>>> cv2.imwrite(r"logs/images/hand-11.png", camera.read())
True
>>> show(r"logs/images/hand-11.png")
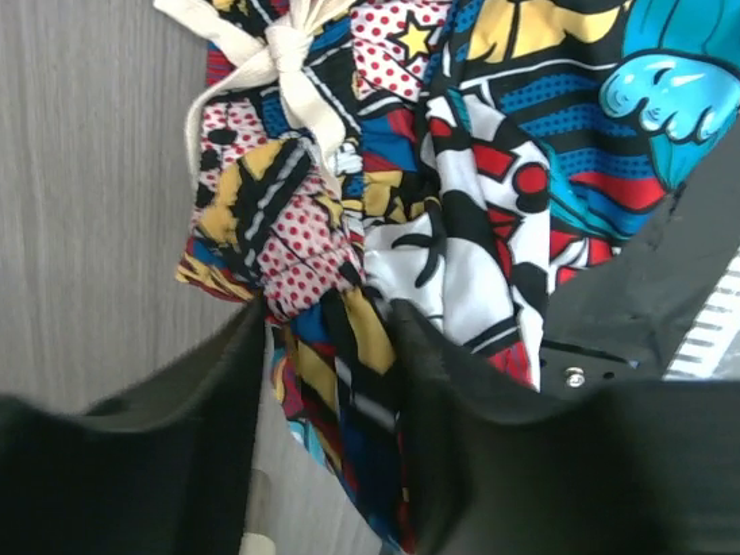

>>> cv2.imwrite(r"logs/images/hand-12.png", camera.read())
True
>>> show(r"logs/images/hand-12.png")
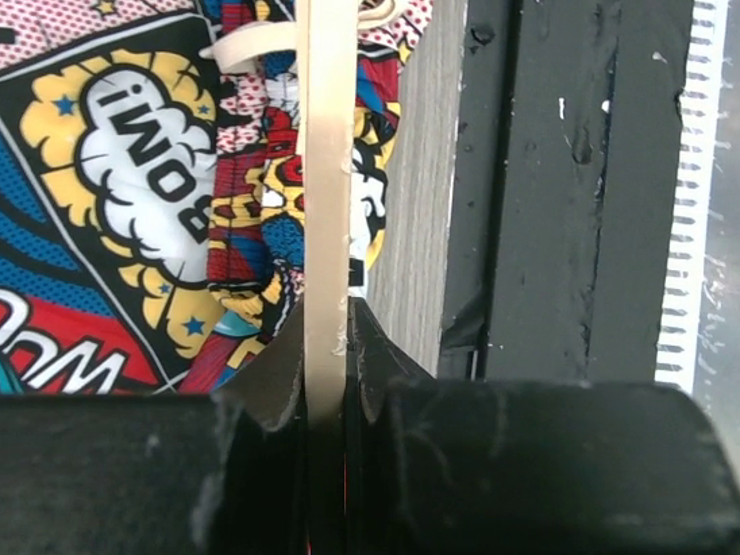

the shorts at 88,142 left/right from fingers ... 0.129 m to the left
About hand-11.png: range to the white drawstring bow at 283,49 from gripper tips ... 0.110 m
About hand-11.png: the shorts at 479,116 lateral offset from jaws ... 0.057 m to the right
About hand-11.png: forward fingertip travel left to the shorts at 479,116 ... 0.089 m
